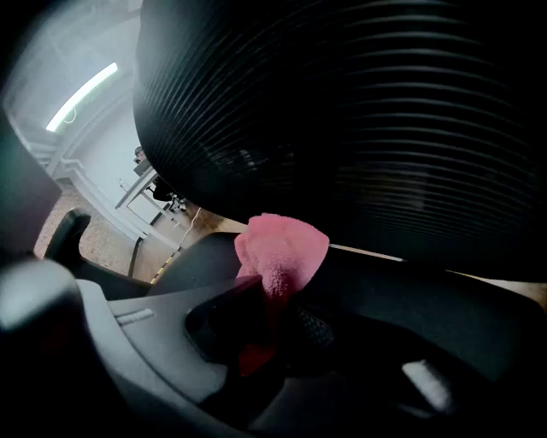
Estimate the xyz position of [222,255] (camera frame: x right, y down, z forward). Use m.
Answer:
(-0.067, 0.049, 0.158)

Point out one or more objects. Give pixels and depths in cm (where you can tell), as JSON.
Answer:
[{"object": "backrest", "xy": [368, 120]}, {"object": "cloth", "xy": [284, 246], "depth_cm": 11.6}]

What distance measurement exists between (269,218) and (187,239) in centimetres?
139.7

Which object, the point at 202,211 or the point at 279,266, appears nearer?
the point at 279,266

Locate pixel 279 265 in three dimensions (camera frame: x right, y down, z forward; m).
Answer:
(0.004, 0.042, 0.109)

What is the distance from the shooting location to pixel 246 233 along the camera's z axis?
5.37 inches

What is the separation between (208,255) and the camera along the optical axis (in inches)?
6.53

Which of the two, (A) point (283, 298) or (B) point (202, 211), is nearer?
(A) point (283, 298)

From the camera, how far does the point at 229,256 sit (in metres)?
0.154

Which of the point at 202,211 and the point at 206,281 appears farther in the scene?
the point at 202,211

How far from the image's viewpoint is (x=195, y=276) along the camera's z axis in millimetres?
146

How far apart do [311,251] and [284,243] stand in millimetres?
26

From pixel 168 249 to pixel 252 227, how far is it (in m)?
1.583

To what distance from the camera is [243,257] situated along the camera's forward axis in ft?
0.423

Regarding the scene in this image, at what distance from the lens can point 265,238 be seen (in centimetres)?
12.4

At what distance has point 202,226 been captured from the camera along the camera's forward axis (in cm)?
121.2

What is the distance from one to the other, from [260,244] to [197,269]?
10.5cm

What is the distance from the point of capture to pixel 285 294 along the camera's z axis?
0.322ft
